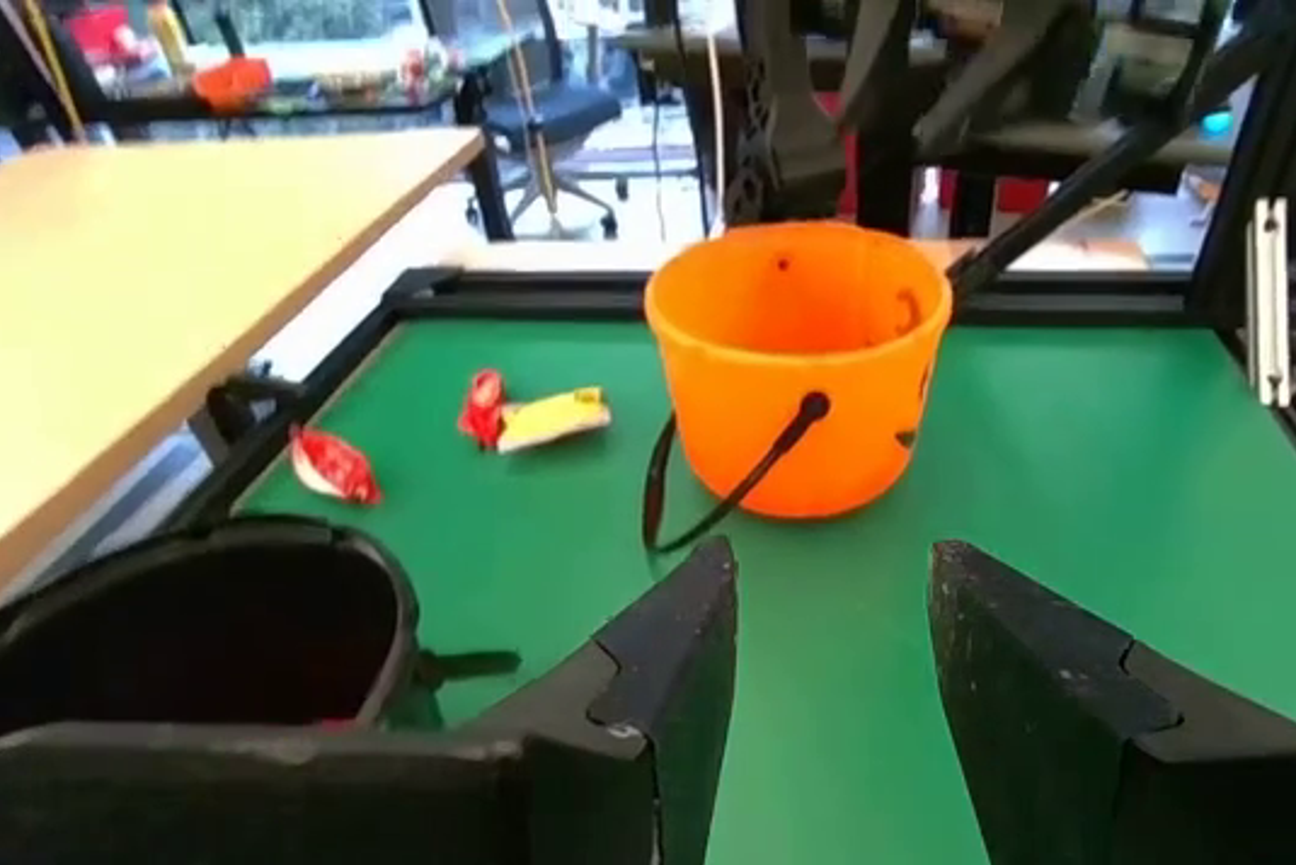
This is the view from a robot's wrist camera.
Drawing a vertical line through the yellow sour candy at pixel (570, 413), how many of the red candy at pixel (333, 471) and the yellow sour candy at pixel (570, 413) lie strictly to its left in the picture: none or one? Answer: one
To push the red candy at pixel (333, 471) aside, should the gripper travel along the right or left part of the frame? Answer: left
